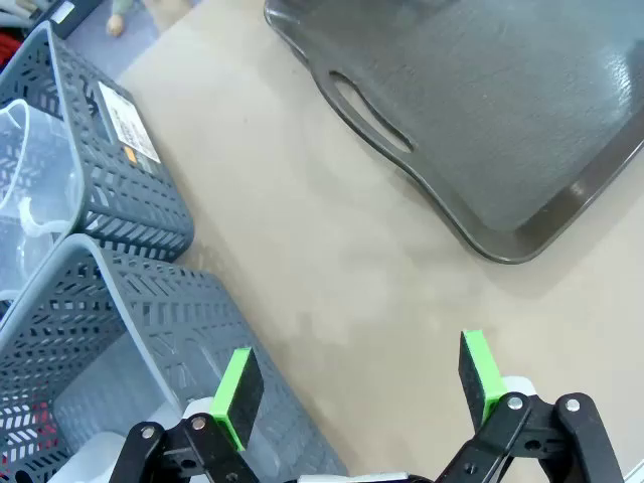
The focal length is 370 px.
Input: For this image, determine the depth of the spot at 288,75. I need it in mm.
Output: About 273 millimeters.
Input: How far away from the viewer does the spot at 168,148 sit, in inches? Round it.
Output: About 12 inches.
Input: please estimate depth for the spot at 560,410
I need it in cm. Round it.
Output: About 8 centimeters.
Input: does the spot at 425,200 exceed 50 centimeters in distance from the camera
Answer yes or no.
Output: No.
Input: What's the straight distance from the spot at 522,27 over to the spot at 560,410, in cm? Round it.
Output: About 28 centimeters.
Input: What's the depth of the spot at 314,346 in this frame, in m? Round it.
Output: About 0.25 meters.
